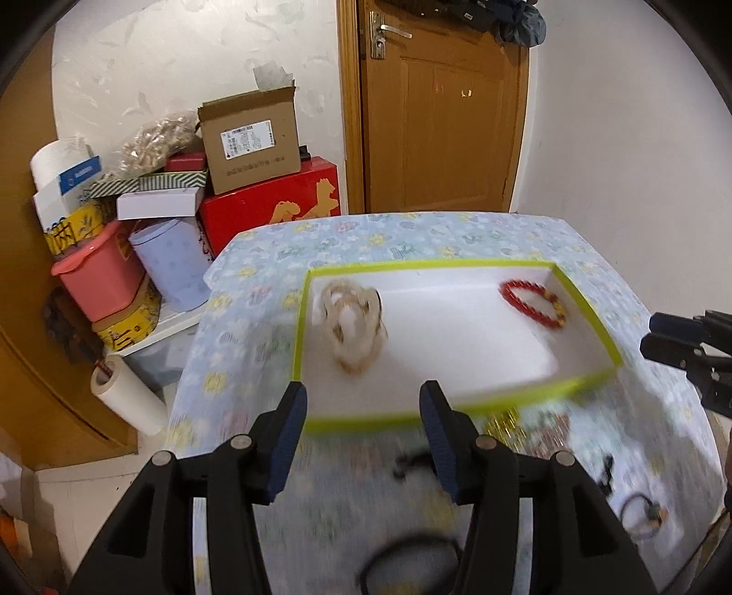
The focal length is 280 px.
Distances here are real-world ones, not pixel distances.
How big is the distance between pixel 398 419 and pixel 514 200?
1.505 m

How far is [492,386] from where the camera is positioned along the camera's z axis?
0.657 feet

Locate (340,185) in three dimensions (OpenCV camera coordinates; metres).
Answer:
(-0.076, -0.446, 0.905)

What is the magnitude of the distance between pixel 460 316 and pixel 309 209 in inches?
24.84

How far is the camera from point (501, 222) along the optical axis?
15.68 inches

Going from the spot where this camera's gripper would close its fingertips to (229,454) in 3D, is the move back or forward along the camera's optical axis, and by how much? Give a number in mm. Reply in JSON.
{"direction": "back", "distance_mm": 63}

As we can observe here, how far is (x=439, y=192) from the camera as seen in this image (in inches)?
41.08

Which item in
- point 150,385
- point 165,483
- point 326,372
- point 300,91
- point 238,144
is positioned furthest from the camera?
point 150,385

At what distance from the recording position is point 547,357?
0.701 feet

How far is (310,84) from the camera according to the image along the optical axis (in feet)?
2.061

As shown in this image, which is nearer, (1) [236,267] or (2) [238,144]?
(1) [236,267]

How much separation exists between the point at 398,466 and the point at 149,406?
0.793 metres

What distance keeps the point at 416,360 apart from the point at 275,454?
16.4 centimetres

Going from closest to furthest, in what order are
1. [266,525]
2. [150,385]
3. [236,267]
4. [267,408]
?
1. [266,525]
2. [267,408]
3. [236,267]
4. [150,385]

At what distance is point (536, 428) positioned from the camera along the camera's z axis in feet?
0.559

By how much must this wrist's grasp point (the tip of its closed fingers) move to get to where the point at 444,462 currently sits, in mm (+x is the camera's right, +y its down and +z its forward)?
(26, 11, -54)

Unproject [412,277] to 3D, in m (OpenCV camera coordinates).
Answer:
(0.050, -0.036, 0.274)

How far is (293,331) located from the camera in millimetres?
251

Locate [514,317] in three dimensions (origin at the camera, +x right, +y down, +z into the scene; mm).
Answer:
(150, 4, 250)

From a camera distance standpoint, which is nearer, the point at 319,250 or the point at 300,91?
the point at 319,250

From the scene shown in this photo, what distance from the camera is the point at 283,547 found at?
12.3 centimetres

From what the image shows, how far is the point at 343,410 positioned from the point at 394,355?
0.063 meters

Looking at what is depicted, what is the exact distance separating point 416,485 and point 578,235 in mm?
490

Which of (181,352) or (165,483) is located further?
(181,352)

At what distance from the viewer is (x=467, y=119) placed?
2.804 feet

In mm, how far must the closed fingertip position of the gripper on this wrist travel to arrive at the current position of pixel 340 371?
88

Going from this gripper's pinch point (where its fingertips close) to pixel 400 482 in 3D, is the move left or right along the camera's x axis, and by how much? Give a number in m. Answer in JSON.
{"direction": "right", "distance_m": 0.025}
